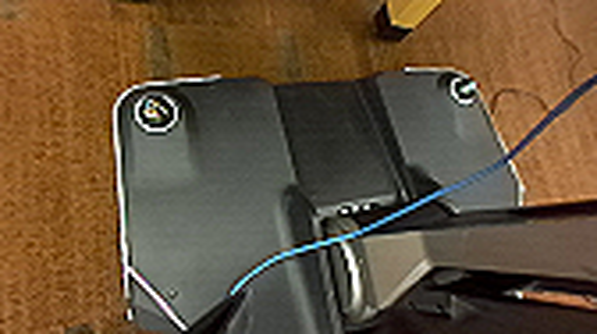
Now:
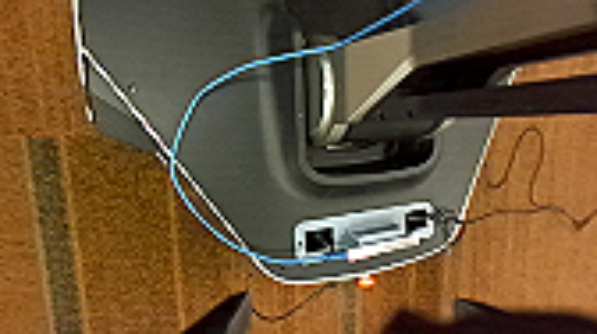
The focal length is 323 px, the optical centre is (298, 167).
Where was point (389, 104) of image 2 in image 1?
[416, 294]
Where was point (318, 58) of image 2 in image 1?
[339, 245]
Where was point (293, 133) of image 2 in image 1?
[326, 314]
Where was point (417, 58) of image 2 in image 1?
[433, 260]
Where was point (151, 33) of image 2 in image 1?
[187, 240]
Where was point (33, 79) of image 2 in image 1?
[75, 269]
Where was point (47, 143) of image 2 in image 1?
[84, 330]
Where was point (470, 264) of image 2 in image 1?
out of view
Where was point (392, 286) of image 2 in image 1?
out of view
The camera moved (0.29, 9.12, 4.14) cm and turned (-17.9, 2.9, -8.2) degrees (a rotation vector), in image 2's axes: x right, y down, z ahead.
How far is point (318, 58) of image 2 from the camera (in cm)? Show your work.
In image 1: (339, 245)
Lens distortion: small
Corrected for the turn = (339, 245) rotated by (17.9, -2.9, 8.2) degrees = (317, 146)
Disparity in y = 146 - 58 = 88 px
Pixels from centre = 146 - 167 = -21 px
Depth = (focal length * move down - pixels from centre * move ahead) / disparity = (323 * 9.12 - (-21) * 4.14) / 88 = (2945.76 - (-86.94)) / 88 = 3032.7 / 88 = 34.5 cm
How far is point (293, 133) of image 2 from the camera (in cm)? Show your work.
In image 1: (326, 314)
Lens distortion: small
Corrected for the turn = (326, 314) rotated by (17.9, -2.9, 8.2) degrees = (295, 205)
Disparity in y = 205 - 133 = 72 px
Pixels from centre = 205 - 167 = 38 px
Depth = (focal length * move down - pixels from centre * move ahead) / disparity = (323 * 9.12 - 38 * 4.14) / 72 = (2945.76 - 157.32) / 72 = 2788.44 / 72 = 38.7 cm
